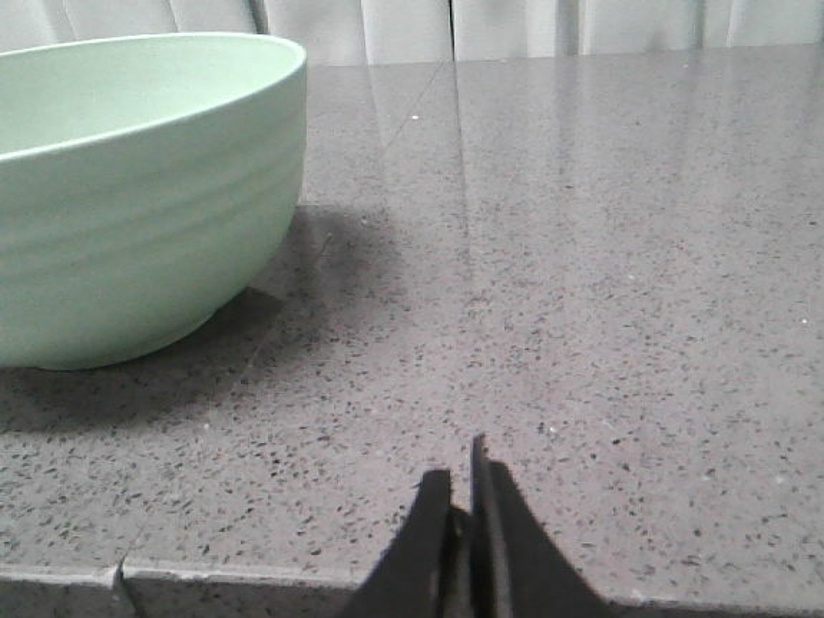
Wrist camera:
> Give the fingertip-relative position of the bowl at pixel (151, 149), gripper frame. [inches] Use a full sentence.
In the end effector's own frame, reaching the bowl takes a move of 3.6 inches left, 1.8 inches up and 4.4 inches forward.
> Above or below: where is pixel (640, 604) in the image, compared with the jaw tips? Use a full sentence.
Pixel (640, 604) appears below the jaw tips in the image.
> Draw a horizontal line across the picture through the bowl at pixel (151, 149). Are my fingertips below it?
Yes.
